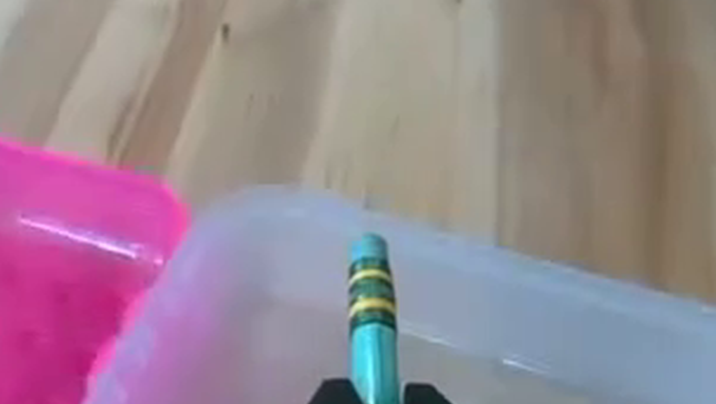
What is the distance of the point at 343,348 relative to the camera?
0.643 feet

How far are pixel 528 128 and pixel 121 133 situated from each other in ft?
0.434

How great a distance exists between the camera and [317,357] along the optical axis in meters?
0.194

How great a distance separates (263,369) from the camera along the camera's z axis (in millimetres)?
192

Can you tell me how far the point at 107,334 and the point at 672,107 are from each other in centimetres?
19.0

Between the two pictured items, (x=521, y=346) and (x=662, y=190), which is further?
(x=662, y=190)

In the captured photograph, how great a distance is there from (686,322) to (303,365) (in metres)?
0.091

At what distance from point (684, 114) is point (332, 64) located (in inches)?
4.64

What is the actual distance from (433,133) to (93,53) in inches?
5.10

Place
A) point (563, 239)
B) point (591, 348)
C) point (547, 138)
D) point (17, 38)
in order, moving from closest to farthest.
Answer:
point (591, 348) → point (563, 239) → point (547, 138) → point (17, 38)

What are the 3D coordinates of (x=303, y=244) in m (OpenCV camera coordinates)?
(-0.015, 0.012, 0.204)

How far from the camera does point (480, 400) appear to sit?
0.598 ft

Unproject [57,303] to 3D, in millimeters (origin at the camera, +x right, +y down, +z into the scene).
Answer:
(-82, 27, 203)

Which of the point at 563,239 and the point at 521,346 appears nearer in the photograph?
the point at 521,346

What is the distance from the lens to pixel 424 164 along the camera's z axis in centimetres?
24.2

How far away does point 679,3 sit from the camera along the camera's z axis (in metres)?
0.295

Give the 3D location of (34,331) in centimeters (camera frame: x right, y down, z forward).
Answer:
(-8.6, 3.4, 19.7)

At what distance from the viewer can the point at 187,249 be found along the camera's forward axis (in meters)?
0.171

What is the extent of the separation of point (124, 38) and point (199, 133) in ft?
0.207

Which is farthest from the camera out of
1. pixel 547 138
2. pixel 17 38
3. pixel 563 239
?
pixel 17 38

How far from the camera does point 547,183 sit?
23.5 cm

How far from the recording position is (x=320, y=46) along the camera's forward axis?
0.929ft

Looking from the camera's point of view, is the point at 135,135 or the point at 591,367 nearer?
the point at 591,367
